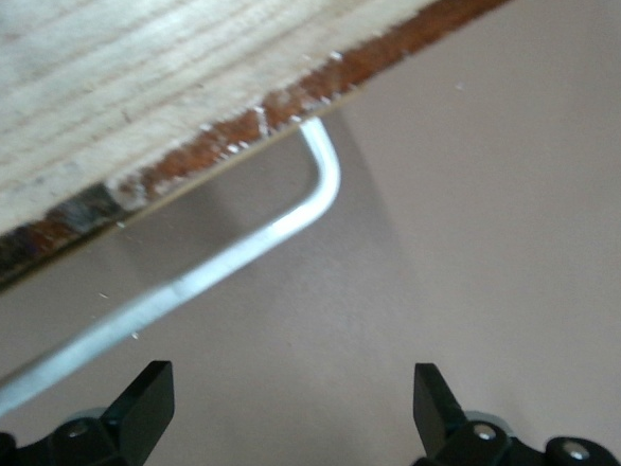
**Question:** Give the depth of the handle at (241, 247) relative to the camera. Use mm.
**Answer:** It's roughly 279 mm from the lens.

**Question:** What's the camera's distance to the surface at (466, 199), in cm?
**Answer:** Estimated at 32.5 cm.

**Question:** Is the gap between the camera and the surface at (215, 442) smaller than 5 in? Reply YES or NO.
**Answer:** NO.

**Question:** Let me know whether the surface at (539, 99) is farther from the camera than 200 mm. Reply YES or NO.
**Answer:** YES.

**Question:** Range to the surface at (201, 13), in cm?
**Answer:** Around 15.2 cm.

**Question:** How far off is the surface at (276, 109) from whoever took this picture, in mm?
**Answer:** Close to 101 mm.

